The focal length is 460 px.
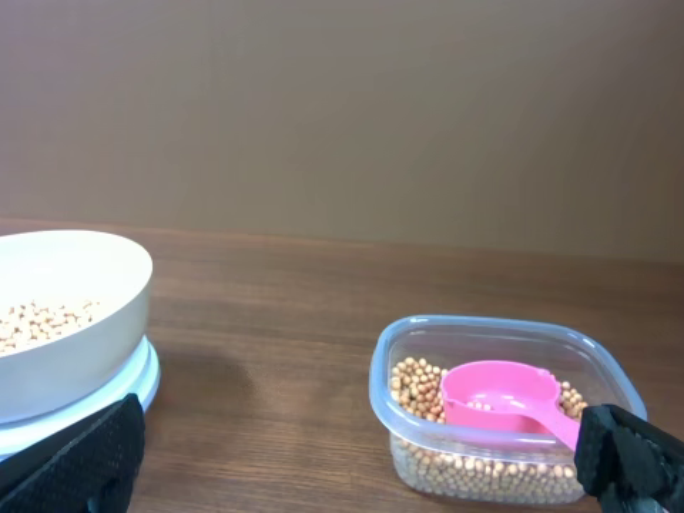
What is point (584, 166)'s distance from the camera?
0.561 meters

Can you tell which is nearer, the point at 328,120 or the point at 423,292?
the point at 423,292

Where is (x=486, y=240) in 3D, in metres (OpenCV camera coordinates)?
(0.197, -0.022, 0.617)

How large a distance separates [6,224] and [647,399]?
0.781m

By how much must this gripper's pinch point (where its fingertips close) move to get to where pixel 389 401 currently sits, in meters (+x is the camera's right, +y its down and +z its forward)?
(0.022, 0.047, 0.165)

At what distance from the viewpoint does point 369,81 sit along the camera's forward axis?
547mm

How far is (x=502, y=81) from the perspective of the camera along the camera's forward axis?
1.741 ft

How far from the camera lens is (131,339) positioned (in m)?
0.315

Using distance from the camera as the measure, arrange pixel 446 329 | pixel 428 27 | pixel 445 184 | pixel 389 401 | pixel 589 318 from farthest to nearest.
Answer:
pixel 445 184 > pixel 428 27 > pixel 589 318 > pixel 446 329 > pixel 389 401

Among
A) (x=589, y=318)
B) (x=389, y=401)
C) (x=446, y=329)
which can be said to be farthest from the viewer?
(x=589, y=318)

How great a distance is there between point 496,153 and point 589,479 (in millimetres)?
526

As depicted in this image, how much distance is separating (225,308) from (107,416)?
39.8 centimetres

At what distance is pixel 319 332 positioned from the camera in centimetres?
44.0

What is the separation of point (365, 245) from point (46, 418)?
16.24 inches

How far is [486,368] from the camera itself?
12.50 inches

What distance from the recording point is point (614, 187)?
0.569 m

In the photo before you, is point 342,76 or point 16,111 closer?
point 342,76

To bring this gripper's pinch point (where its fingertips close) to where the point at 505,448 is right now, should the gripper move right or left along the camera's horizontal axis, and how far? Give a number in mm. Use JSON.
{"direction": "right", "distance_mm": 79}

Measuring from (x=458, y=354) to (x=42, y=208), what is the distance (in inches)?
24.27

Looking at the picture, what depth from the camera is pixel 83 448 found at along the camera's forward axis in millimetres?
77

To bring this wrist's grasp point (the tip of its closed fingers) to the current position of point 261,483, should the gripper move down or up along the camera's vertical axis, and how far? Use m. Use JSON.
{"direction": "down", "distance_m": 0.109}

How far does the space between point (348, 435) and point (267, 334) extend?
0.141 meters

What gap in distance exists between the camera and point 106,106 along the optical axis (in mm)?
592

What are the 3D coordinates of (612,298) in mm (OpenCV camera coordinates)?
(312, 49, 513)

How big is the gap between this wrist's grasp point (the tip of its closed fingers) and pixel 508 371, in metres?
0.251

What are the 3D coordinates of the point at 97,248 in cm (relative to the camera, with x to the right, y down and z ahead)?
(-19.3, -0.6, 37.6)
